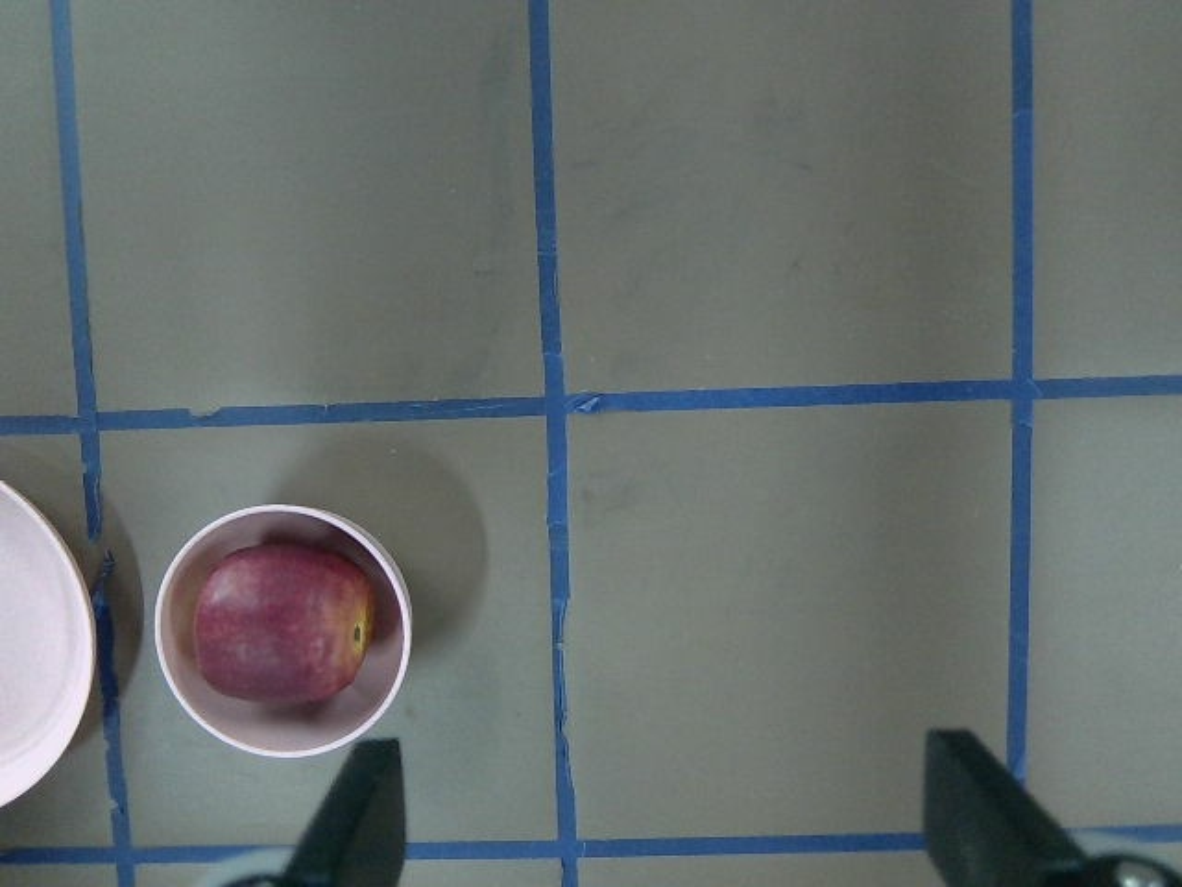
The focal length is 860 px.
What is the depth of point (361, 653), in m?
0.41
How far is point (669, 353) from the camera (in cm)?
43.4
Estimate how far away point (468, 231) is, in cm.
43.1
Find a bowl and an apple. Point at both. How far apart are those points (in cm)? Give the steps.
Bowl: at (265, 729), depth ≈ 41.3 cm
Apple: at (285, 610), depth ≈ 38.5 cm
Difference in the image plane ≈ 6.6 cm
Depth difference = 41.3 - 38.5 = 2.8 cm
Straight-line distance = √(difference in the image plane² + depth difference²) = √(6.6² + 2.8²) = 7.2 cm
